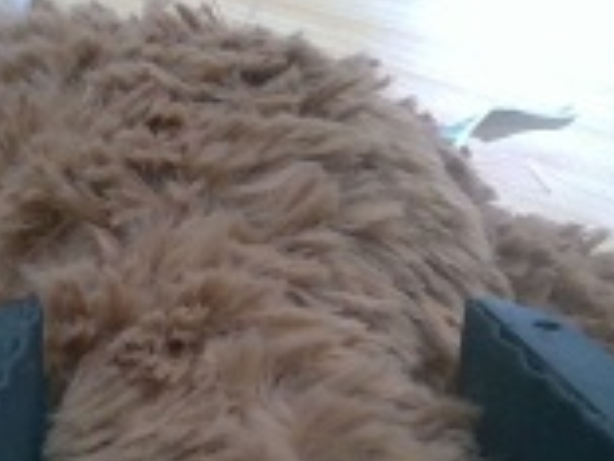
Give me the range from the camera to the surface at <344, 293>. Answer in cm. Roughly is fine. From where the picture was taken, the surface at <344, 293> is about 10cm away.
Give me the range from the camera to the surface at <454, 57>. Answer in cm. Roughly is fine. From where the picture was taken, the surface at <454, 57> is about 41cm away.
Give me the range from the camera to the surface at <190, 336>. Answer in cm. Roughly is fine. From where the picture was taken, the surface at <190, 336> is about 9cm away.
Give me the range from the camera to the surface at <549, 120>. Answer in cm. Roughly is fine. From where the picture was taken, the surface at <549, 120> is about 36cm away.
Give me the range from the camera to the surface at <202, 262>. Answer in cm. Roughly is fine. From where the picture was taken, the surface at <202, 262> is about 10cm away.
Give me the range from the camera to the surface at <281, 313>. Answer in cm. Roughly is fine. From where the picture was taken, the surface at <281, 313> is about 9cm away.
